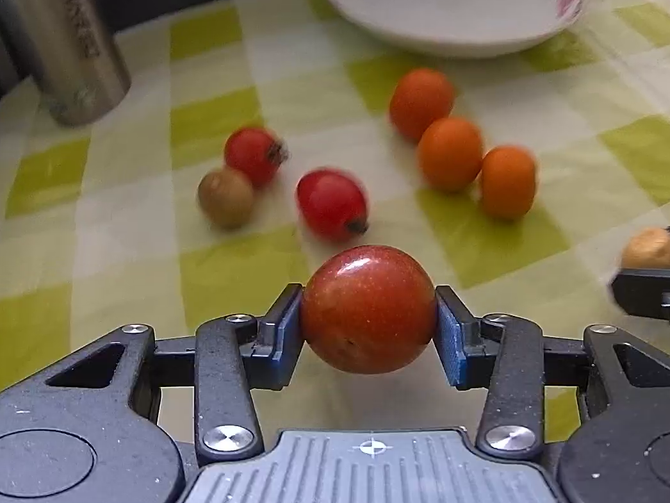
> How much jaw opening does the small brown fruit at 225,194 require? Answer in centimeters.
2.5 centimeters
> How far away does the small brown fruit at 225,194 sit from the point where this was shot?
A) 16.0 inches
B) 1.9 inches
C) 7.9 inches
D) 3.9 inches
C
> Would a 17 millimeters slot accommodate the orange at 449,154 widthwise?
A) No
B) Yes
A
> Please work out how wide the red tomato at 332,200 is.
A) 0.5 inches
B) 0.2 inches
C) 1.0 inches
C
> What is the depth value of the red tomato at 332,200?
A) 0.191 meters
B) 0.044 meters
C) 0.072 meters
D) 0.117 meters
A
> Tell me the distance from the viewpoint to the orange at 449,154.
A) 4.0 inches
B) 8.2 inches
B
